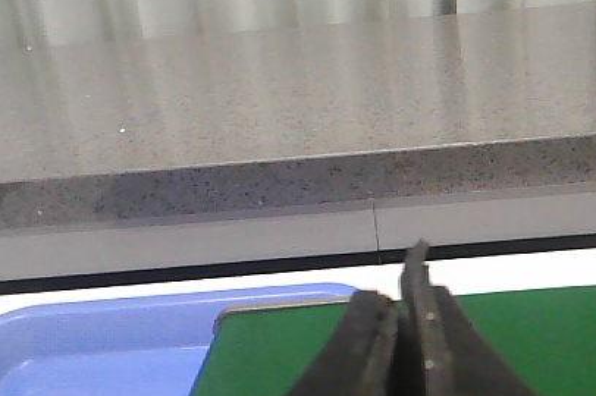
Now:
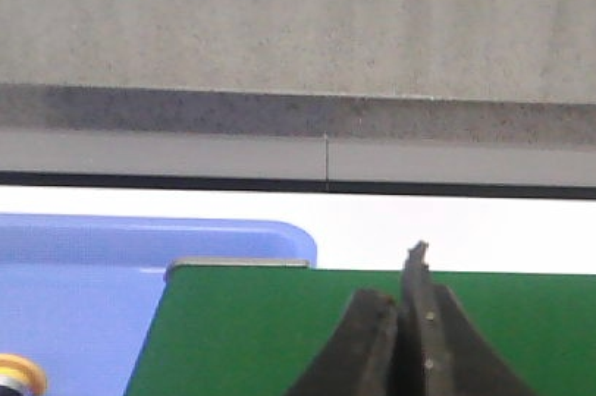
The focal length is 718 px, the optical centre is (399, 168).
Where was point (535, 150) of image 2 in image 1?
[590, 190]
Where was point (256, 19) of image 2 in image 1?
[294, 106]
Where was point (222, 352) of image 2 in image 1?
[275, 388]
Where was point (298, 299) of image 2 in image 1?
hidden
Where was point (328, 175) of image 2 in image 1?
[379, 245]
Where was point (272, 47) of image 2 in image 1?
[311, 124]
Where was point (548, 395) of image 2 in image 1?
out of view
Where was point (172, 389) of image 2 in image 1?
out of view
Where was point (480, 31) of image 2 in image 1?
[517, 90]
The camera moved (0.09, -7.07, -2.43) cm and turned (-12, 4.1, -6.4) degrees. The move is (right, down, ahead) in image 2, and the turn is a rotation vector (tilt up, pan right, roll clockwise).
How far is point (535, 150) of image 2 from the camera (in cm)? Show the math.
Same point in image 1: (590, 190)
Lens distortion: small
With the camera's turn undone = (590, 190) rotated by (12, -4.1, 6.4) degrees = (543, 58)
Disparity in y = 58 - 150 = -92 px
Pixels from centre = 58 - 168 = -110 px
Depth = (focal length * move down - pixels from centre * move ahead) / disparity = (718 * (-7.07) - (-110) * (-2.43)) / (-92) = (-5076.26 - 267.3) / (-92) = -5343.56 / (-92) = 58.1 cm
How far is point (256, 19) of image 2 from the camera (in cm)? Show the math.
Same point in image 1: (294, 106)
Lens distortion: small
With the camera's turn undone = (294, 106) rotated by (12, -4.1, 6.4) degrees = (252, -67)
Disparity in y = -67 - 19 = -86 px
Pixels from centre = -67 - 168 = -235 px
Depth = (focal length * move down - pixels from centre * move ahead) / disparity = (718 * (-7.07) - (-235) * (-2.43)) / (-86) = (-5076.26 - 571.05) / (-86) = -5647.31 / (-86) = 65.7 cm
